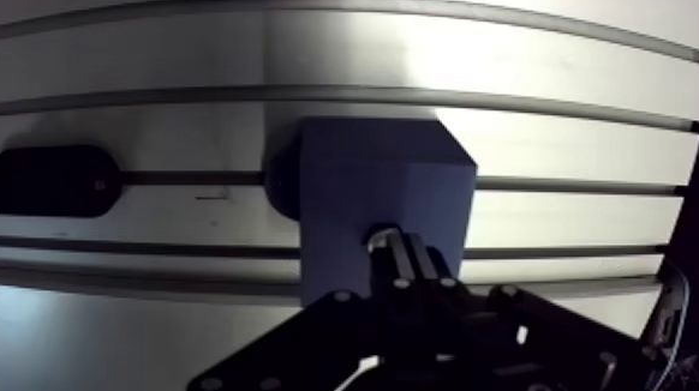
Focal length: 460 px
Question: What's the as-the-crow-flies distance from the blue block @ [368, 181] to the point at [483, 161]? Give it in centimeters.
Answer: 10.4 centimeters

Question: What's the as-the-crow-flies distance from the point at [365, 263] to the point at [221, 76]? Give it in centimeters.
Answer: 12.4 centimeters

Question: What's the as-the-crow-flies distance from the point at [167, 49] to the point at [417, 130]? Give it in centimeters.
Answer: 13.9 centimeters

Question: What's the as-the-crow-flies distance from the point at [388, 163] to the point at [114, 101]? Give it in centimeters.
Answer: 16.7 centimeters

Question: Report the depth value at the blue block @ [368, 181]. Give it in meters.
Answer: 0.189 meters

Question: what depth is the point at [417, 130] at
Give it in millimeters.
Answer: 232 millimeters

